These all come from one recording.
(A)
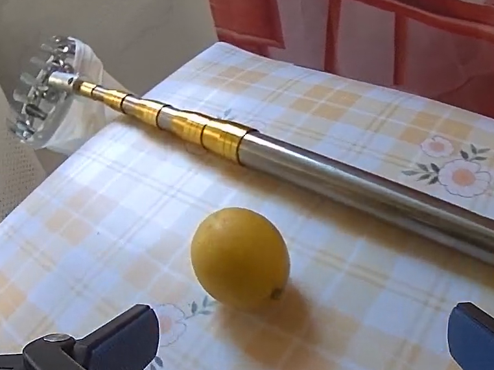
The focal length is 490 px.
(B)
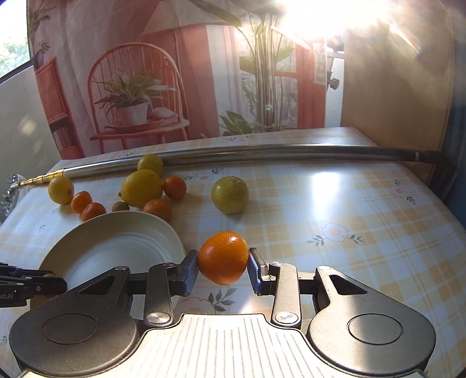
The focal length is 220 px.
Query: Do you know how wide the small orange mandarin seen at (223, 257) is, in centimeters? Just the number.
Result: 3
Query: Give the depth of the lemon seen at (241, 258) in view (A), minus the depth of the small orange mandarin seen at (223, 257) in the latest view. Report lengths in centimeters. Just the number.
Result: 13
